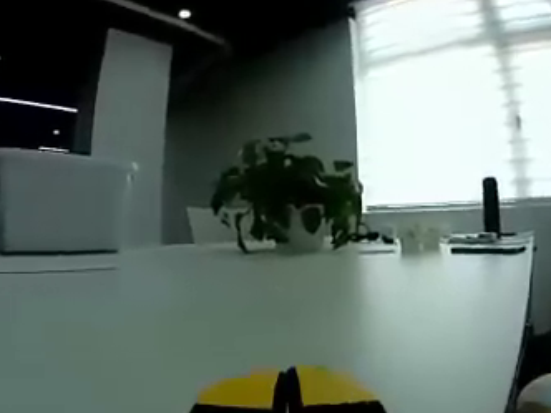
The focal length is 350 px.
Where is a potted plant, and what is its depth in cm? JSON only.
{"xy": [297, 201], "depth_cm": 90.8}
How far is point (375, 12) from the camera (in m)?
2.574
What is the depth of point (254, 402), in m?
0.086
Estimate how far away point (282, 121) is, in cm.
305.7
